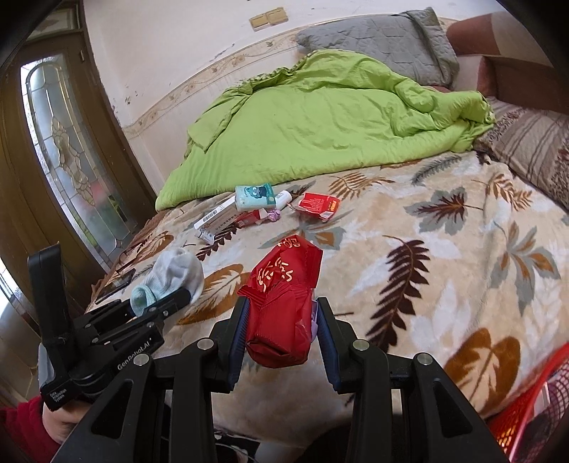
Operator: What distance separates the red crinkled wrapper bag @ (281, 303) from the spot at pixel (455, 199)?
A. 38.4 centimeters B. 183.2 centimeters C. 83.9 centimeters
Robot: A. 38.4 centimeters
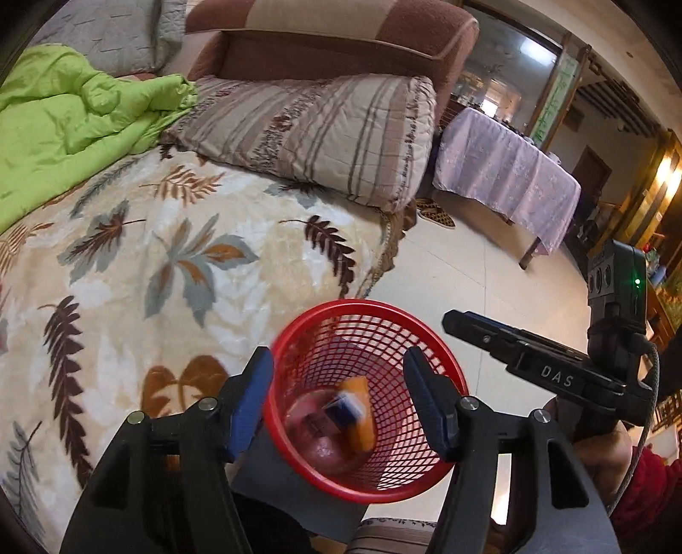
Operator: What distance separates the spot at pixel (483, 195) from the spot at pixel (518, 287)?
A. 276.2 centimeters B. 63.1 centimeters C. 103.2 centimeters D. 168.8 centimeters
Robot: B. 63.1 centimeters
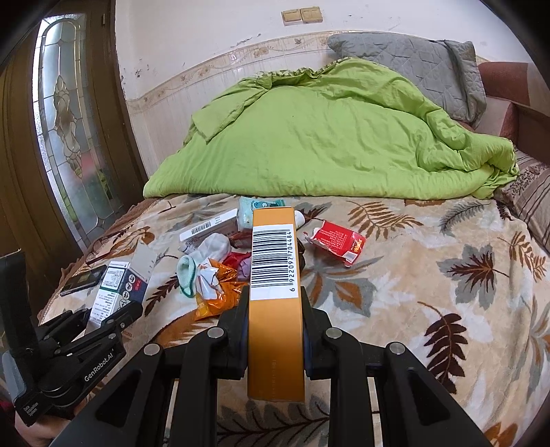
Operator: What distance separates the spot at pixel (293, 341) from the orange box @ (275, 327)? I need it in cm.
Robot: 1.0 centimeters
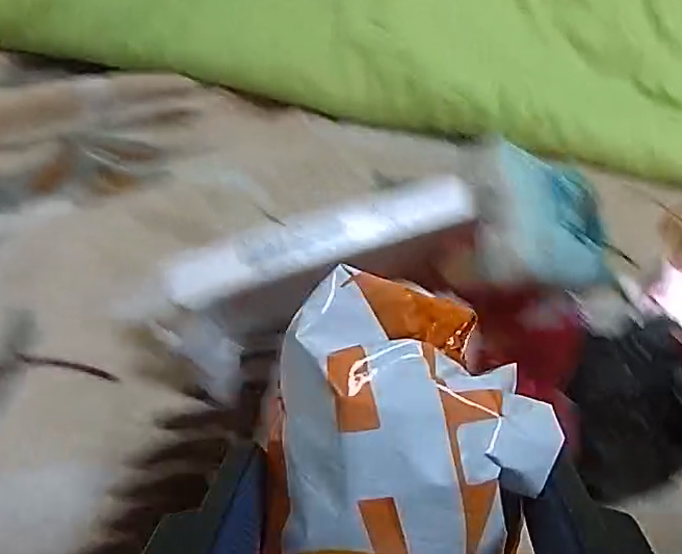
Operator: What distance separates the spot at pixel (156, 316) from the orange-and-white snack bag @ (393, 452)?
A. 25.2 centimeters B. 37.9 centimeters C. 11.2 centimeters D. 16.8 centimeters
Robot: D. 16.8 centimeters
